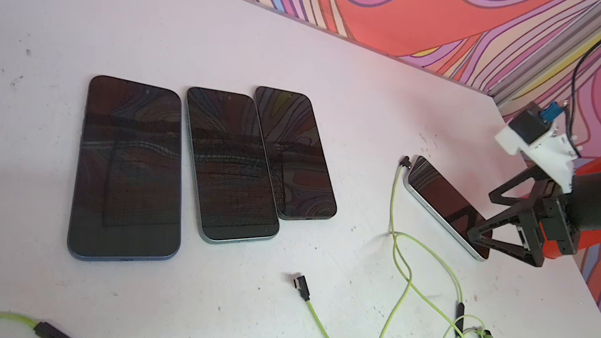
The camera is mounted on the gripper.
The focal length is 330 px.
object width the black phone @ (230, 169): 6.9 cm
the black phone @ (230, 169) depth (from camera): 30.3 cm
